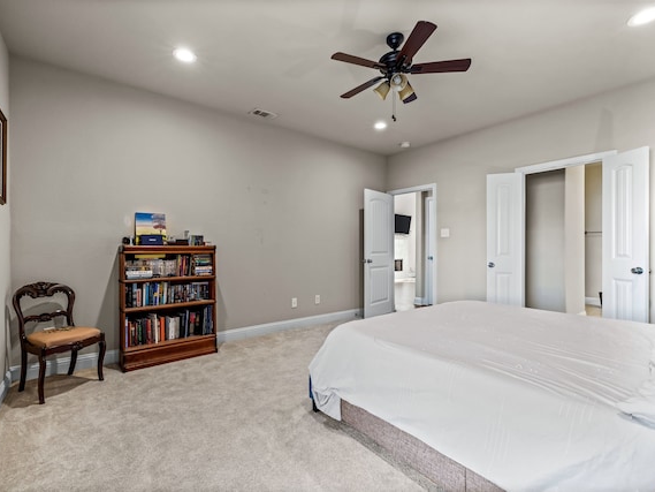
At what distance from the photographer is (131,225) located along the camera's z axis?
3.28 metres

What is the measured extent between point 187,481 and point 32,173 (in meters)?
2.78

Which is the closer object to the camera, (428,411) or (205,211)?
(428,411)

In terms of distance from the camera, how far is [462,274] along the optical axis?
4711 mm

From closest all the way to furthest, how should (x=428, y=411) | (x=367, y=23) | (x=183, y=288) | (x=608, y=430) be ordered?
1. (x=608, y=430)
2. (x=428, y=411)
3. (x=367, y=23)
4. (x=183, y=288)

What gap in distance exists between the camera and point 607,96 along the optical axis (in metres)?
3.46

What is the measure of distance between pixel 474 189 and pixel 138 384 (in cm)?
438

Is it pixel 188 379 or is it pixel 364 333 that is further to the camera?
pixel 188 379

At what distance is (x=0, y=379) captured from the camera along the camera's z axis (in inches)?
91.7

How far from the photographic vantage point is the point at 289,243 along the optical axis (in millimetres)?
4496

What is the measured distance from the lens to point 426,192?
7.06 meters

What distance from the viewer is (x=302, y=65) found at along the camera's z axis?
2.90 m

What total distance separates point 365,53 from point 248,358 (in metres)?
2.91

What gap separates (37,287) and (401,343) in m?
2.94

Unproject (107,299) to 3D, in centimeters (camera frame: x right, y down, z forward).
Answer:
(-207, 50, 315)

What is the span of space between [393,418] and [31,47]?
12.1 ft

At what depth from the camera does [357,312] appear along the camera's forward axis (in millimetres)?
5283

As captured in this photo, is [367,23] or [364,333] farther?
[367,23]

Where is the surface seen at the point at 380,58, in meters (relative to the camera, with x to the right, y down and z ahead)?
(0.42, -1.51, 2.75)

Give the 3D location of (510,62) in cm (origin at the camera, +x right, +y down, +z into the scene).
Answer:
(153, -154, 289)

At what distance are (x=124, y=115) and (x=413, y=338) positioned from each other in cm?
331

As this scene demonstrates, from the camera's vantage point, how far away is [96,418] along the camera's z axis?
83.6 inches

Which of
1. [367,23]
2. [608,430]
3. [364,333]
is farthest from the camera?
[367,23]
